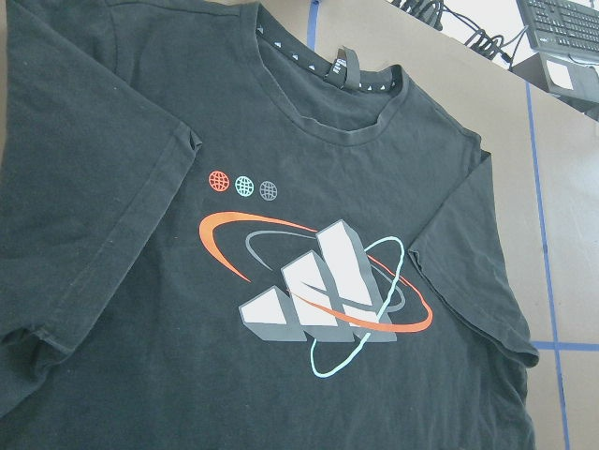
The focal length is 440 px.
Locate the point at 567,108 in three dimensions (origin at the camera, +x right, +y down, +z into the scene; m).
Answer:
(0.457, -0.203, 0.740)

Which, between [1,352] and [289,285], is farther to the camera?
[289,285]

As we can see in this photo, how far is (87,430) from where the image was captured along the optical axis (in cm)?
27.4

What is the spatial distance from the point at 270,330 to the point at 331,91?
0.824 feet

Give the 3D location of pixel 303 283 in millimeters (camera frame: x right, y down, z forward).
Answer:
(3, 50, 386)

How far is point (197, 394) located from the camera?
12.43 inches

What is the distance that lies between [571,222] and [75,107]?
68.1 centimetres

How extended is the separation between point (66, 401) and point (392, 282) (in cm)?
29.9

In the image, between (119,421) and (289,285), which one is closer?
(119,421)

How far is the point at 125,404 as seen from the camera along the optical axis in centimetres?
28.9

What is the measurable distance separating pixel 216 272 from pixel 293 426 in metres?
0.139

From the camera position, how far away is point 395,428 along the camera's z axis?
40.3 cm

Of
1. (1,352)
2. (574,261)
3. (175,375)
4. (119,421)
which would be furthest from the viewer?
(574,261)

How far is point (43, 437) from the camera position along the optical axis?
261 millimetres

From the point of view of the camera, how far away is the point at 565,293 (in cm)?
61.5

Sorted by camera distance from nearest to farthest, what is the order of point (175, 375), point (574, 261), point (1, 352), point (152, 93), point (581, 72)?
point (1, 352), point (175, 375), point (152, 93), point (574, 261), point (581, 72)

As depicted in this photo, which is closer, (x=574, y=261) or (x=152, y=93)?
(x=152, y=93)

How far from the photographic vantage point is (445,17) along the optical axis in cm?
69.9

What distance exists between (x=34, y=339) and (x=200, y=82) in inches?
9.18

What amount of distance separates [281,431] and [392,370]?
0.422 feet

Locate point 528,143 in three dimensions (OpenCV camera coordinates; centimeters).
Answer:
(33.8, -12.4, 64.4)

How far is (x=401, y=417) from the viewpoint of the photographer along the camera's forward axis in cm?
41.1

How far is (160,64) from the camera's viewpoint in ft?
1.168
